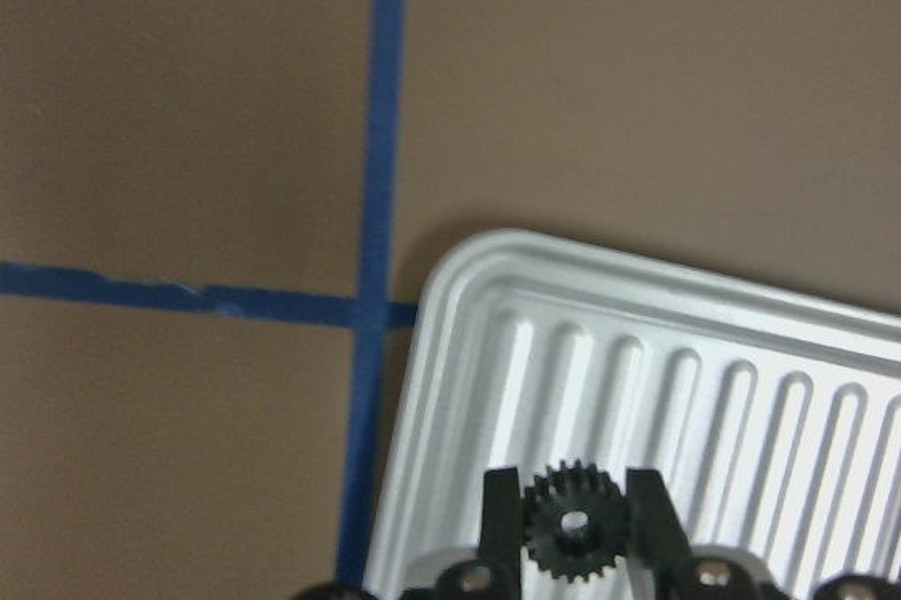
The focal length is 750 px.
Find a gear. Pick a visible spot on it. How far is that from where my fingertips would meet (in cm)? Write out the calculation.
Where the fingertips would meet: at (572, 515), depth ~ 16.0 cm
Gear: at (575, 510), depth ~ 14.1 cm
Forward = object depth - fingertip depth = 14.1 - 16.0 = -1.9 cm
Right of the fingertips ~ -0.1 cm
Down from the fingertips ~ -0.8 cm
Straight-line distance = sqrt(forward**2 + right**2 + down**2) = sqrt((-1.9)**2 + (-0.1)**2 + (-0.8)**2) = 2.1 cm
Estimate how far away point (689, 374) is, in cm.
24.9
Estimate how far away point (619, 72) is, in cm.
23.9
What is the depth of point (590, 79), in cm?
23.8
